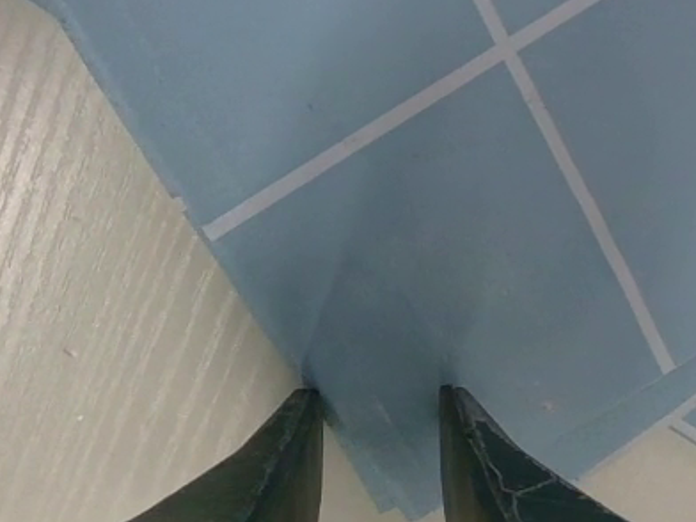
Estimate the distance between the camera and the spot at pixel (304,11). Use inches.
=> The spot at pixel (304,11) sits about 5.3 inches away.
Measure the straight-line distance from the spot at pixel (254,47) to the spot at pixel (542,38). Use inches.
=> Around 2.0 inches, point to point.
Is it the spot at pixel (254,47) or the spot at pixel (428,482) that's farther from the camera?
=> The spot at pixel (428,482) lies farther out.
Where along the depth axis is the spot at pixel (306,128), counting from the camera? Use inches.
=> I'd say 5.5 inches.
